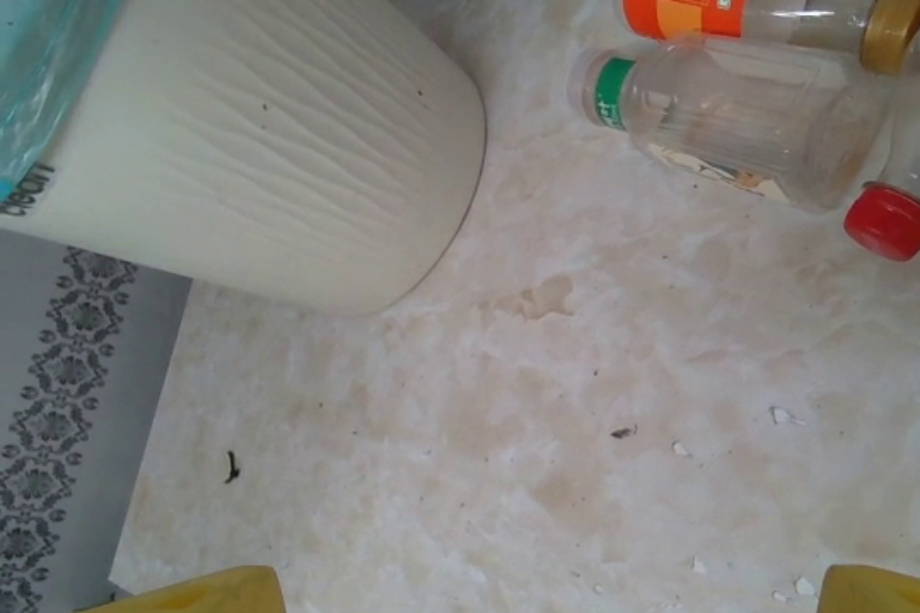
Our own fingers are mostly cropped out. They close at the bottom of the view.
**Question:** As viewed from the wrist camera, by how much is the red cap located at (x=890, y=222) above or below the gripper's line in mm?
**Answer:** up 5

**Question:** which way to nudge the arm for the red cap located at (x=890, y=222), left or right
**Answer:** right

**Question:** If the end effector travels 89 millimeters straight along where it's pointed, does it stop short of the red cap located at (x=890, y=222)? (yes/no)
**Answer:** Yes.

